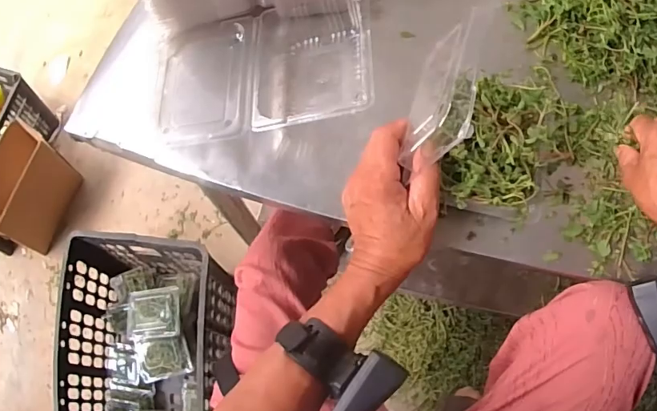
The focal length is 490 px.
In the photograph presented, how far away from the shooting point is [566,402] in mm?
370

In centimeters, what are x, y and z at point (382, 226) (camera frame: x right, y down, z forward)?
(4.1, 1.6, 37.4)

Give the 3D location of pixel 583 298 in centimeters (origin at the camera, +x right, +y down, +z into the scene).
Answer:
(22.1, 8.7, 39.0)

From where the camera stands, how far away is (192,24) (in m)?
0.481

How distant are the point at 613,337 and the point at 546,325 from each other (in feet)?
0.232

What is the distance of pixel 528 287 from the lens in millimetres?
1068

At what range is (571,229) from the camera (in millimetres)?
408

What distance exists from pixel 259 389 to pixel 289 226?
38.8cm

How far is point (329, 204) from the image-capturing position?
446 millimetres

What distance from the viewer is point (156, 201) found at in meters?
1.332

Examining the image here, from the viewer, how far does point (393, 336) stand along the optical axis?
1.152m

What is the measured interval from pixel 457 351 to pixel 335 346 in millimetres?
829

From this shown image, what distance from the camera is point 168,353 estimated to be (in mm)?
1065

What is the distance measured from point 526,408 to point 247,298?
35.0cm

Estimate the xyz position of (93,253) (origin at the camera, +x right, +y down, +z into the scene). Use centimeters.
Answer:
(-60.6, 12.3, 113.7)

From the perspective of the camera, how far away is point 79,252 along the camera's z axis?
1068 mm
